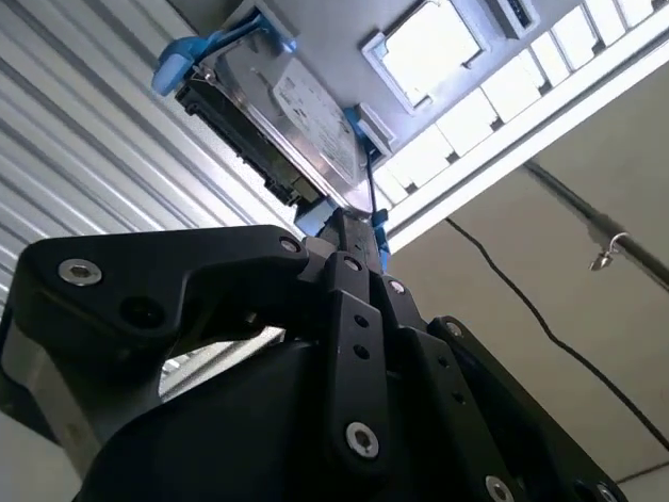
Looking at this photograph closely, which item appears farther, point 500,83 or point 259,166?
point 500,83

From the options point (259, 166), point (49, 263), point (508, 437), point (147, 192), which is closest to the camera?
point (49, 263)

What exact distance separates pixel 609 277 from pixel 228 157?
1.410m

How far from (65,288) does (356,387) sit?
0.051 meters

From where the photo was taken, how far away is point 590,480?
0.081 metres

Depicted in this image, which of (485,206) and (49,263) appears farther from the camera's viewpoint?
(485,206)

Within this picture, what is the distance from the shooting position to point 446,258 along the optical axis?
1346 millimetres

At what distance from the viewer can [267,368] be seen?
8.0cm

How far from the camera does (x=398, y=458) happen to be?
0.074 meters

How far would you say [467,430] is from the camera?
3.00 inches

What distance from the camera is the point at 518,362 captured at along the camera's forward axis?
5.257 ft

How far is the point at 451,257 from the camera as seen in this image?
4.408 feet

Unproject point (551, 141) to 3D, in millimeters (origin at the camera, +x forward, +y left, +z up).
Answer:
(320, -166, 84)

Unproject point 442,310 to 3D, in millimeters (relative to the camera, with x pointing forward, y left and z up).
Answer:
(1467, -376, -207)

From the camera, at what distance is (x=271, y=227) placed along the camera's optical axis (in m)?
0.116

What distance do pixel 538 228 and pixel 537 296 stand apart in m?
0.277

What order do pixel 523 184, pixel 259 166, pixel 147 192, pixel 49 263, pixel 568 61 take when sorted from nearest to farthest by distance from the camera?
pixel 49 263
pixel 259 166
pixel 568 61
pixel 147 192
pixel 523 184

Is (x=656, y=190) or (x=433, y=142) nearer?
(x=433, y=142)

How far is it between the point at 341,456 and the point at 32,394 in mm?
56

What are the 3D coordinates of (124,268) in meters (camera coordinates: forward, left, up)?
(0.077, 0.039, -0.003)

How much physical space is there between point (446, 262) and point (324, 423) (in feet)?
4.392

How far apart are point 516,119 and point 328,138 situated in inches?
6.89

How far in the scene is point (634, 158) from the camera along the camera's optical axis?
115.9 centimetres
